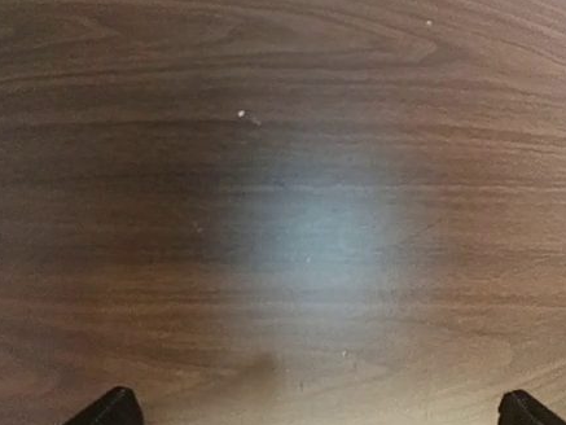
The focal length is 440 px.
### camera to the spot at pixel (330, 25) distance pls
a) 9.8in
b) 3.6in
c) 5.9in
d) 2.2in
a

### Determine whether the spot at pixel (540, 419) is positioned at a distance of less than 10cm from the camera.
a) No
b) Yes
b

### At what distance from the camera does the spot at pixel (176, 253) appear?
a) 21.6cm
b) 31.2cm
a

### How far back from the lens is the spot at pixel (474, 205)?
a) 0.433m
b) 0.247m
b

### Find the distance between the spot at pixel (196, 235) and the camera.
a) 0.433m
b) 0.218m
b

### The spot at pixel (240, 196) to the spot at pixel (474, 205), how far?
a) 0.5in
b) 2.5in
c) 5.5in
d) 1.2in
c

